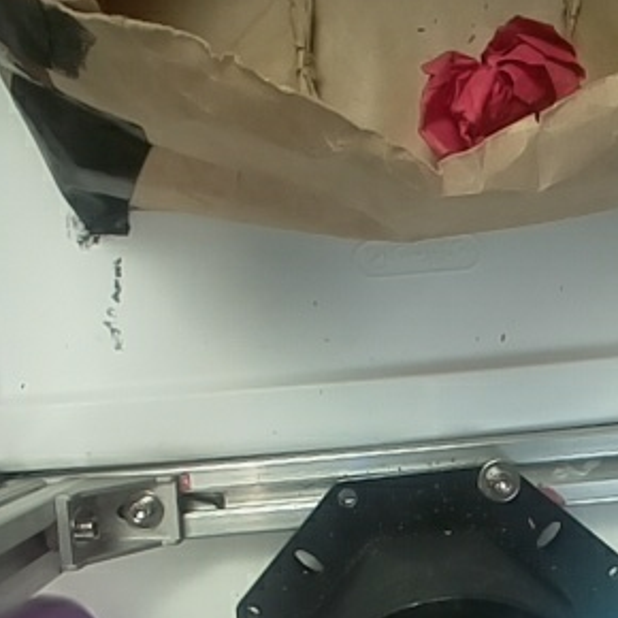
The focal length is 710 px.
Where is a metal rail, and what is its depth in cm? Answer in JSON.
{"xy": [278, 491], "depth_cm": 29.6}
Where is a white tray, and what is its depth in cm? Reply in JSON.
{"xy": [405, 331], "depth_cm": 28.3}
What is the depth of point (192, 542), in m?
0.312
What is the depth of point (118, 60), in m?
0.148
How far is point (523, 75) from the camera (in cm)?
23.7
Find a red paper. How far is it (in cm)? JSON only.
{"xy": [495, 84], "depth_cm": 24.0}
